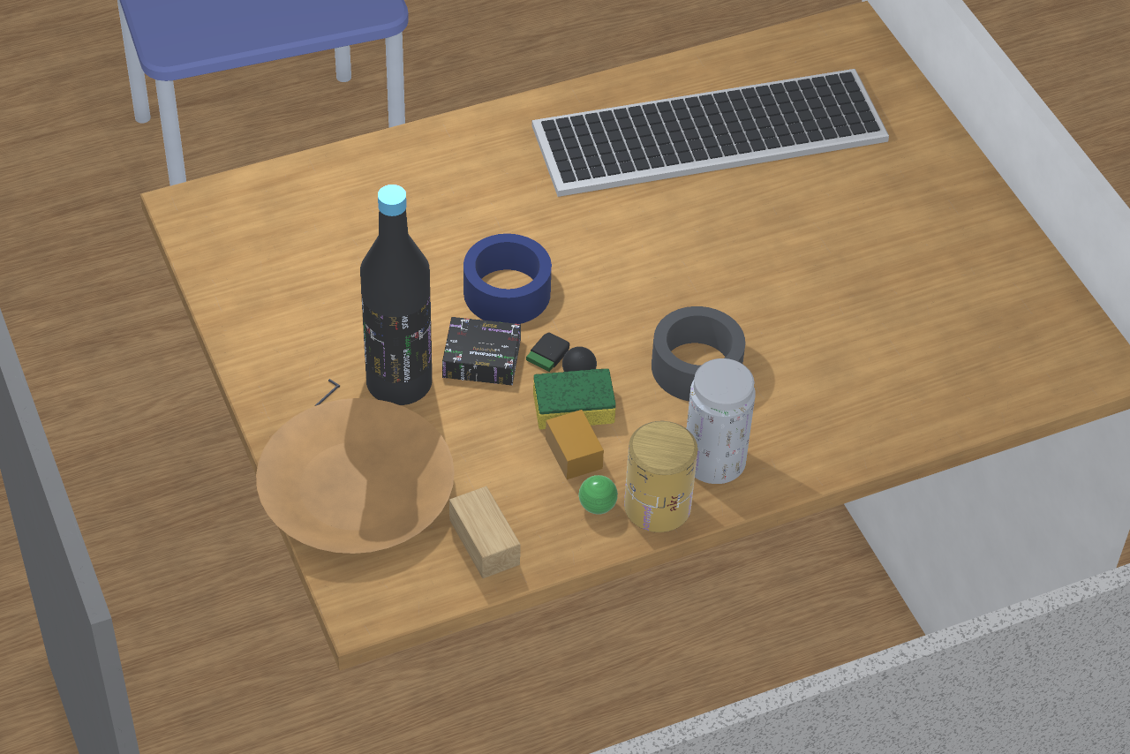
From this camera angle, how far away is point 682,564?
366.2 cm

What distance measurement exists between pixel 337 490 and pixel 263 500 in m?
0.086

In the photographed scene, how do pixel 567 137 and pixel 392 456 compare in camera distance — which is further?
pixel 567 137

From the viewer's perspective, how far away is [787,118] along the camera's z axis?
2.974 meters

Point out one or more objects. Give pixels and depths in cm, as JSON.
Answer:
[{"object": "bottle", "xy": [396, 307], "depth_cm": 254.4}, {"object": "sponge", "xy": [575, 395], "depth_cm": 264.3}]

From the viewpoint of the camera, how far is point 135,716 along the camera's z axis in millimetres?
3454

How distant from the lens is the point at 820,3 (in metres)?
4.548

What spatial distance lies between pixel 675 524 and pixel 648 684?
1007 millimetres

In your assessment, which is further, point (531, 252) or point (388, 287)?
point (531, 252)

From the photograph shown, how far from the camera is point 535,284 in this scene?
2.733 metres

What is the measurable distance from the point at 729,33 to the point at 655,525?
83.16 inches

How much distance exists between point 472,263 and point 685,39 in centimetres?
182.2

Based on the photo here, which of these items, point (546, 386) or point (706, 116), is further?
point (706, 116)

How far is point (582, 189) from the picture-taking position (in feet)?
9.496

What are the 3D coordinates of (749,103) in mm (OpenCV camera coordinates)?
(236, -349, 2991)

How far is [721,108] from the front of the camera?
298.4 cm

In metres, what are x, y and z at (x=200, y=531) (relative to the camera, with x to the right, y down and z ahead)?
(-0.572, 0.243, 3.677)

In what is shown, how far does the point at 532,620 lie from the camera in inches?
141.15
